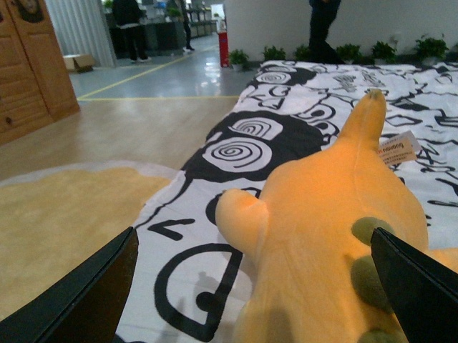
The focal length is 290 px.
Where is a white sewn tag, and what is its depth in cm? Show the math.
Pixel: (398, 148)
Opposite edges: (394, 136), (404, 162)
Apparent span = √((404 - 394)² + (162 - 136)²) = 28 px
Real span ≈ 2.4 cm
Depth = focal length × real span / apparent span = 290 × 2.4 / 28 = 24.9 cm
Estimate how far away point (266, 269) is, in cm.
16.9
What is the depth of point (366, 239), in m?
0.134
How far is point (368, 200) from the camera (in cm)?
17.2
